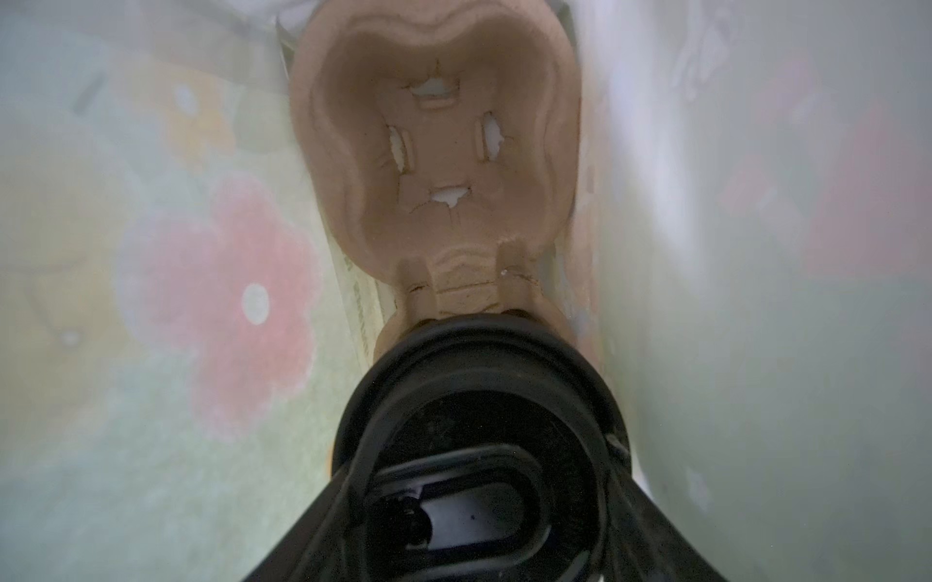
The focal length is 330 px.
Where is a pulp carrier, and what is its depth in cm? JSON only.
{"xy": [438, 151], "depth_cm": 14.7}
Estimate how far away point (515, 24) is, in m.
0.110
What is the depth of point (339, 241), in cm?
14.0
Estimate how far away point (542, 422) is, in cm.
7.4
